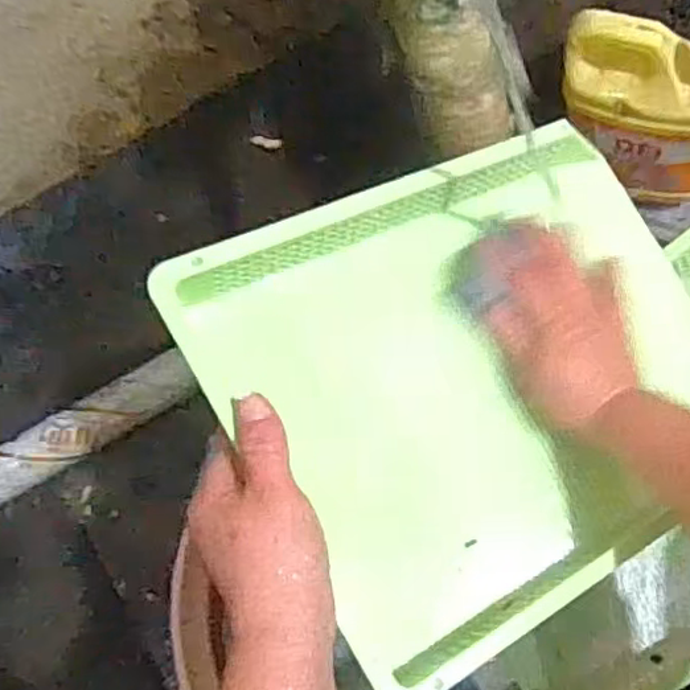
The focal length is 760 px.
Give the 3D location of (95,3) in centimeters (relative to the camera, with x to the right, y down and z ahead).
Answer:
(-11.9, -17.6, 47.4)

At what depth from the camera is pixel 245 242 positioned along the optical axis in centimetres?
45.5

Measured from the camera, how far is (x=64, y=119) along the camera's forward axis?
1.738 feet

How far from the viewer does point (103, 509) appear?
861mm

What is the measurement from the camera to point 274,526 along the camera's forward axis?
0.38 metres

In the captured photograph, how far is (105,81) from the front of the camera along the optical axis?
0.52m

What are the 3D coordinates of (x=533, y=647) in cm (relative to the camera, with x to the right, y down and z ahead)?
(14.7, 23.4, 54.8)

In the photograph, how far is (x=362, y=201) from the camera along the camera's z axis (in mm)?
473

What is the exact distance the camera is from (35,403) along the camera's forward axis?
0.82 meters

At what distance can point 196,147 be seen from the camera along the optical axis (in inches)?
24.81

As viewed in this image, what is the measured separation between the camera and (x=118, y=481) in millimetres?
848

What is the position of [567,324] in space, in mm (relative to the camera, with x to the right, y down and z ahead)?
(145, -11, 468)
